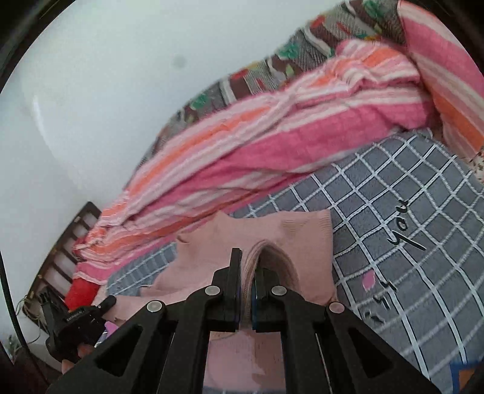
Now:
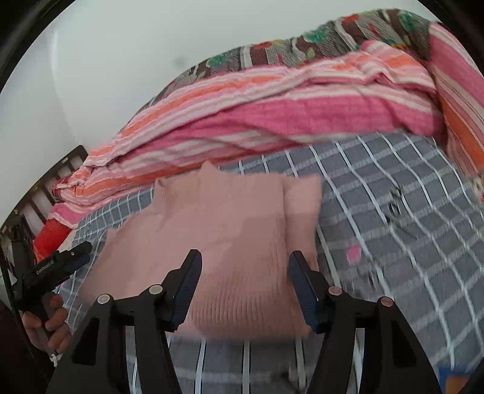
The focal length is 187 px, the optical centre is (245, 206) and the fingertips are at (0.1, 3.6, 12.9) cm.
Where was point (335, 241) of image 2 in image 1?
[350, 270]
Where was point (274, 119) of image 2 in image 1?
[272, 155]
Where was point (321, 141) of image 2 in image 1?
[321, 165]
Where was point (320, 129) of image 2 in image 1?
[318, 154]
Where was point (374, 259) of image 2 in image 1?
[387, 280]
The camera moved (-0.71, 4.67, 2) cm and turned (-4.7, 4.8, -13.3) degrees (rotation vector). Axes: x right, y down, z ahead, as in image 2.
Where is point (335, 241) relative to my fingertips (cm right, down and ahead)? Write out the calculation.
Same point in image 1: (350, 270)
Lens distortion: too large to triangulate
Depth by eye ≈ 18.1 cm
Right of the camera ≈ 9.6 cm
Down from the camera ≈ 3.7 cm
From the fingertips = (right, down, depth) − fingertips = (9.6, 3.7, 18.1) − (0.1, 3.6, 12.9) = (9.5, 0.1, 5.2) cm
Between the fingers? no
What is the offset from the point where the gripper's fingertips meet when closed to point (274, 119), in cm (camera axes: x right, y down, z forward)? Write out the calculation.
Same point in image 1: (272, 155)
Lens distortion: too large to triangulate
Depth by eye ≈ 30.3 cm
Right of the camera ≈ 5.1 cm
Down from the camera ≈ -15.5 cm
From the fingertips = (right, down, depth) − fingertips = (5.1, -15.5, 30.3) − (0.1, 3.6, 12.9) = (5.0, -19.1, 17.4) cm
Between the fingers? no
